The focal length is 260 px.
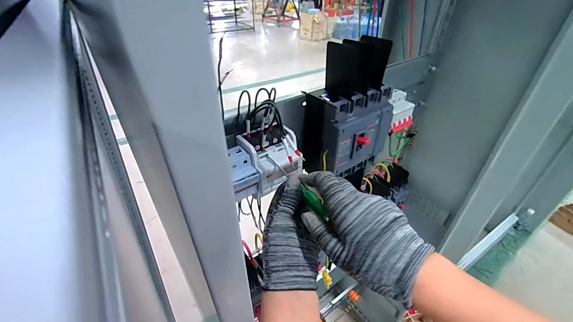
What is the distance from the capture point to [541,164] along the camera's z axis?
1324 mm

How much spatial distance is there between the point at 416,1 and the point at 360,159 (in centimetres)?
39.8

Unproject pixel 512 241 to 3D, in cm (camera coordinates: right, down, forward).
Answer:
(139.8, 50.2, 164.1)

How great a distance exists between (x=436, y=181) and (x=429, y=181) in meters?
0.018

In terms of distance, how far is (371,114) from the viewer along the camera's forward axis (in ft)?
1.483

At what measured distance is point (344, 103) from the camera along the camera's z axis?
0.411 m

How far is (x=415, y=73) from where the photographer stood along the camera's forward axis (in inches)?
25.88

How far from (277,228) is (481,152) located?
643mm

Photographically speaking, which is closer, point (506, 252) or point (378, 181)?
point (378, 181)

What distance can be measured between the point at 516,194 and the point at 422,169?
3.473 ft

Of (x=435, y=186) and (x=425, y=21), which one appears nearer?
(x=425, y=21)

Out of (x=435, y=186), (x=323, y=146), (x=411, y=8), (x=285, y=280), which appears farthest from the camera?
(x=435, y=186)

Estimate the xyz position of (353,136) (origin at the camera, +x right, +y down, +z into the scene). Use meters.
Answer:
(0.110, -0.041, 0.438)

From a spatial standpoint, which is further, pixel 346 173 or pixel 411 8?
pixel 411 8

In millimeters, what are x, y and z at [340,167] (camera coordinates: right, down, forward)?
(94, 11, 464)

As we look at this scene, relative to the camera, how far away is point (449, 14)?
1.902 feet

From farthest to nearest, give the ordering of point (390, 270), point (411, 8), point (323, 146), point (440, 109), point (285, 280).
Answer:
point (440, 109) → point (411, 8) → point (323, 146) → point (285, 280) → point (390, 270)

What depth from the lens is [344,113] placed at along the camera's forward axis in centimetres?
41.6

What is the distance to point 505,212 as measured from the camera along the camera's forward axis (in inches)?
60.42

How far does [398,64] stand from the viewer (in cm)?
67.6

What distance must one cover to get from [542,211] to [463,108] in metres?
1.491

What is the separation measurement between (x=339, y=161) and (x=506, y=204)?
5.190ft

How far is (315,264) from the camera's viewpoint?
1.002 feet
